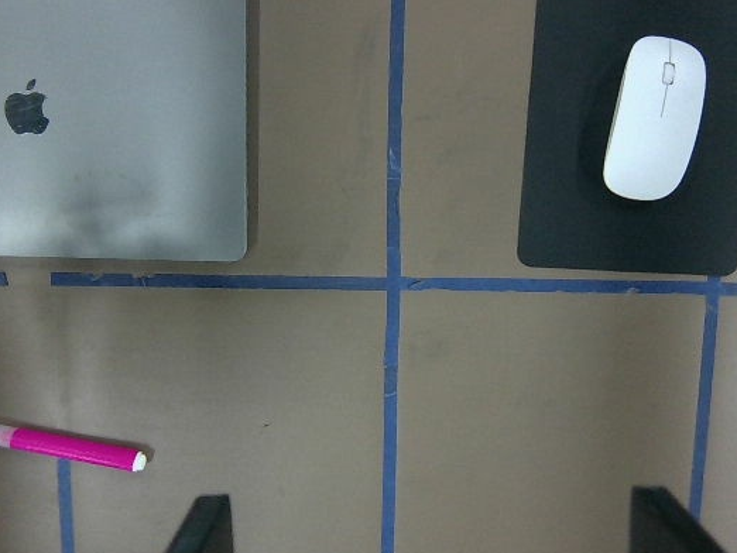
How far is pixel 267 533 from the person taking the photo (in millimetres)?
509

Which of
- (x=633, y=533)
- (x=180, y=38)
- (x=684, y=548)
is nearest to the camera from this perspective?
(x=684, y=548)

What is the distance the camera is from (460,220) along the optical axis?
47.6cm

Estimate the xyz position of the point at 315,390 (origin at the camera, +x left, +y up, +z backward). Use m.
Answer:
(0.040, -0.085, -0.493)

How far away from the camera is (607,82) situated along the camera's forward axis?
0.463 m

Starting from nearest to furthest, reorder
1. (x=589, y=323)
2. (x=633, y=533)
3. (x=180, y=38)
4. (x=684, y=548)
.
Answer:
(x=684, y=548), (x=633, y=533), (x=180, y=38), (x=589, y=323)

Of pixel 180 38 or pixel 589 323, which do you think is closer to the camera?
pixel 180 38

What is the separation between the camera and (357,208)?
474mm

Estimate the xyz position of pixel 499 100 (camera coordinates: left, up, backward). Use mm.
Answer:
(-93, 125, -464)

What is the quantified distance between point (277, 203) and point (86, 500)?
0.270m

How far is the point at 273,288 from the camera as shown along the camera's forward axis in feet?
1.582

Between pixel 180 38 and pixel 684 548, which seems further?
pixel 180 38

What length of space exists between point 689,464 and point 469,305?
0.212m

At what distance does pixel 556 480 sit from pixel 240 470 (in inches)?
9.51

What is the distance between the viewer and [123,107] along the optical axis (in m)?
0.458

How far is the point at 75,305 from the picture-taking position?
484 millimetres

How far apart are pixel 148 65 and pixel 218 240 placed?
5.08 inches

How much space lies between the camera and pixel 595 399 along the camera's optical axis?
1.621ft

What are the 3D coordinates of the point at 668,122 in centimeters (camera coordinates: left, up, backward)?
(-20.6, 10.6, -44.6)

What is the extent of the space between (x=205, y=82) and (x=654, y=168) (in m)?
0.318

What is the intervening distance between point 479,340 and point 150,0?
0.333 meters

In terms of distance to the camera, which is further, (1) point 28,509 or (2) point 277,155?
(1) point 28,509

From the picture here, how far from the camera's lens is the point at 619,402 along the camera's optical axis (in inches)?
19.46
